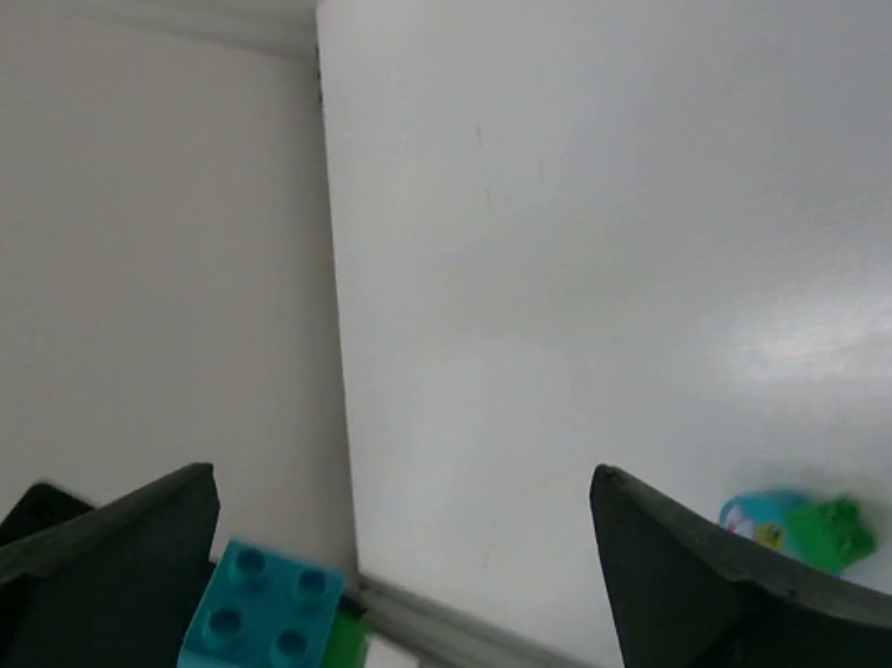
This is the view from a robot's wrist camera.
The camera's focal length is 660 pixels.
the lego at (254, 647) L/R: left
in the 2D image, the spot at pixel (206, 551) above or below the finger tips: below
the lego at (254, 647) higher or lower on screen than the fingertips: lower
